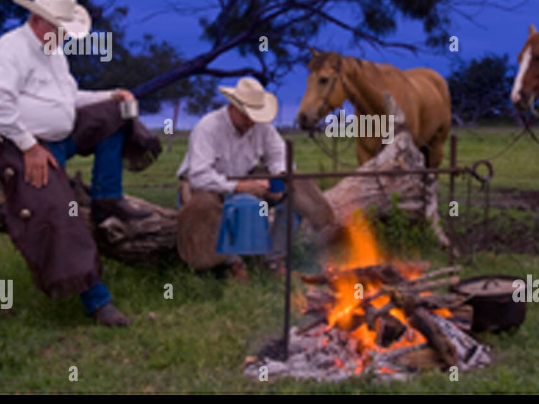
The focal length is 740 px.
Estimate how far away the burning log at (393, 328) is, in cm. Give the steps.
Endpoints: (387, 313), (387, 347)
Physical size ≈ 21.3 cm
Size in pixels = 347 - 313 = 34 px
Distance = focal length × physical size / size in pixels = 740 × 21.3 / 34 = 463.6 cm
